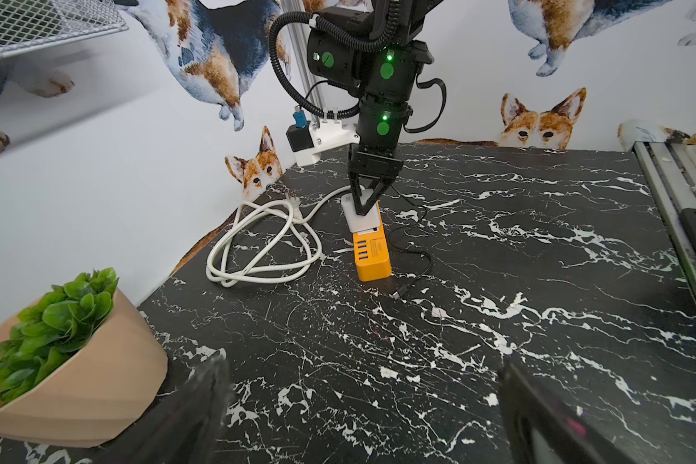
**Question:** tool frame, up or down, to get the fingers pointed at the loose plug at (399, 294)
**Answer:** down

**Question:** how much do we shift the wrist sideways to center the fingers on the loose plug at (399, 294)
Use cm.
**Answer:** right 4.7 cm

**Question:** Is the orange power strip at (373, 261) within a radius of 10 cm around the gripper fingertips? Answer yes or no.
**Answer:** no

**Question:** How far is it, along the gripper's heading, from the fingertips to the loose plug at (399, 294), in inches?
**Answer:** approx. 9.0 in

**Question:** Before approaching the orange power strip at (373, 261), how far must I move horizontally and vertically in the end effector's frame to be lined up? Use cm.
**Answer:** right 1.3 cm; down 13.9 cm

